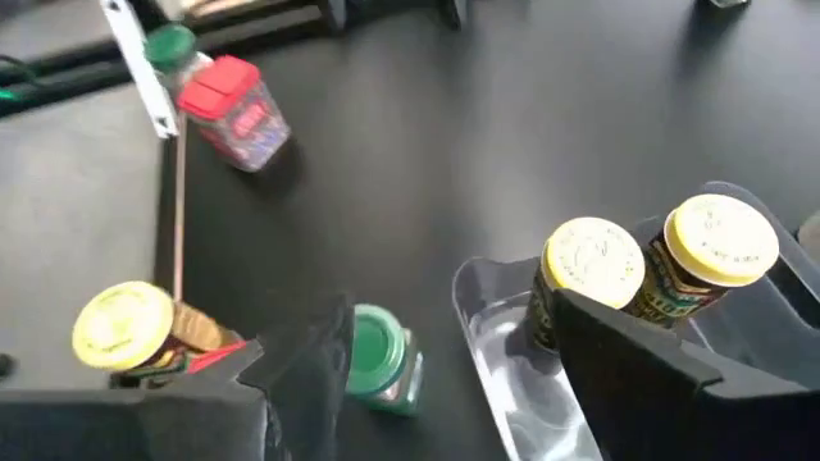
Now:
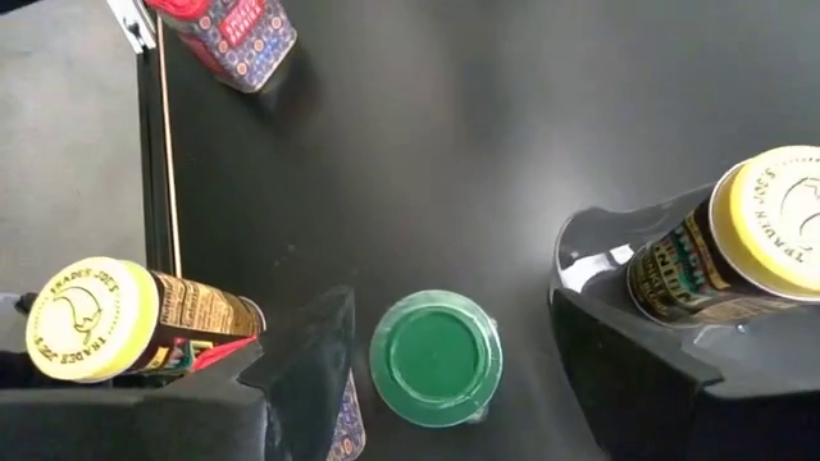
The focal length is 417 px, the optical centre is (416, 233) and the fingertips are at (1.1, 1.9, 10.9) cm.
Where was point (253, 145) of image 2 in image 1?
[247, 211]
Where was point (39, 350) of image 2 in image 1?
[83, 344]
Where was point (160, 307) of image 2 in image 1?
[173, 320]
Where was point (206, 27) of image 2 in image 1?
[222, 125]
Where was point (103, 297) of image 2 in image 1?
[133, 309]
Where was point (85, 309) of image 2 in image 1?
[120, 317]
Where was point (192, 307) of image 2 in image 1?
[193, 326]
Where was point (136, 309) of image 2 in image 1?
[158, 318]
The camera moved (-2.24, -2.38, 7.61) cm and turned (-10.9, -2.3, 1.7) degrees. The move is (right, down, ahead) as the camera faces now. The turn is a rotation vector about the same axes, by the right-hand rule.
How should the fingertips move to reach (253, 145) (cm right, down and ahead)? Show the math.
Same point in image 1: (247, 211)
Lens distortion: small
With the camera's turn undone = (247, 211) rotated by (10.9, 2.3, -1.7) degrees = (260, 136)
Disparity in y = 136 − 145 = -9 px, too small to triangulate
Depth by eye ≈ 30.7 cm
Right of the camera = (x − centre x) × depth ÷ focal length = (253 − 416) × 30.7 ÷ 417 = -12.0 cm
Down from the camera = (y − centre y) × depth ÷ focal length = (145 − 233) × 30.7 ÷ 417 = -6.5 cm
From the fingertips = (right, down, depth) − fingertips = (-12.0, -6.5, 30.7) − (1.1, 1.9, 10.9) = (-13.1, -8.4, 19.8) cm
Between the fingers? no
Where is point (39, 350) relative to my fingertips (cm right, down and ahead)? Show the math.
Same point in image 1: (83, 344)
Lens distortion: small
With the camera's turn undone = (83, 344) rotated by (10.9, 2.3, -1.7) degrees = (122, 269)
Disparity in x = 122 − 39 = 83 px
Pixels from centre = 122 − 416 = -294 px
Depth = (focal length × move right − pixels from centre × move ahead) ÷ disparity = (417 × (-2.24) − (-294) × 7.61) ÷ 83 = (-934.08 − (-2237.34)) ÷ 83 = 1303.26 ÷ 83 = 15.7 cm
Right of the camera ≈ -14.4 cm
Down from the camera ≈ 4.5 cm
From the fingertips = (right, down, depth) − fingertips = (-14.4, 4.5, 15.7) − (1.1, 1.9, 10.9) = (-15.5, 2.6, 4.8) cm
Between the fingers? no
